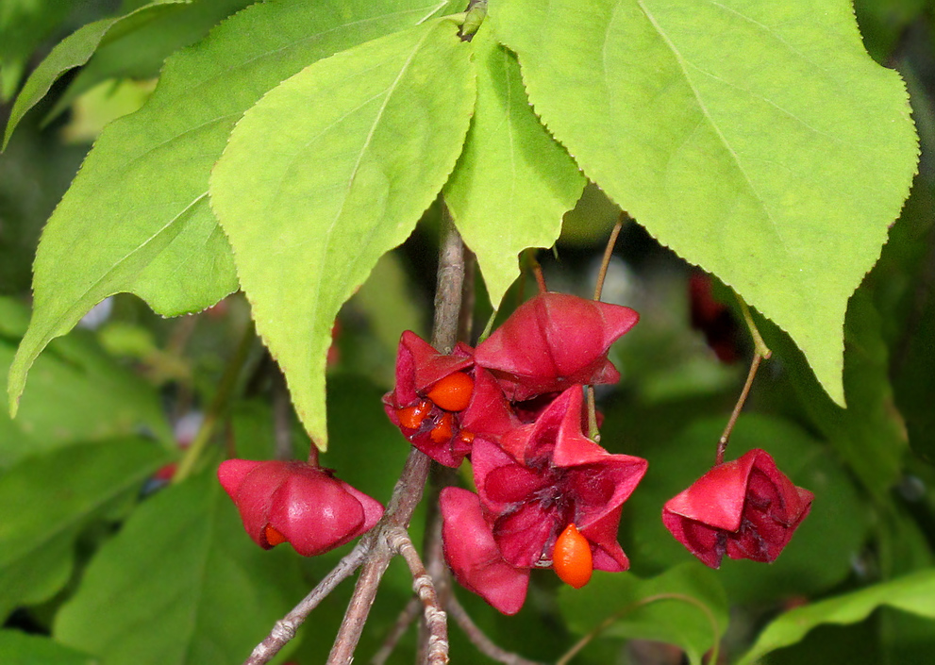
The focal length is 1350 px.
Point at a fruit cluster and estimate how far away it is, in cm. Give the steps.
Pixel: (520, 466)
Endpoints: (227, 461), (808, 494)
Size in pixels = sqrt((808 - 227)**2 + (494 - 461)**2) = 582 px
True size ~ 6.6 cm
Distance from the camera = focal length * true size / size in pixels = 1350 * 6.6 / 582 = 15.3 cm
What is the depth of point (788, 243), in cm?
13.2
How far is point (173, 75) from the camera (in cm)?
16.3
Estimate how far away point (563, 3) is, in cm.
14.6
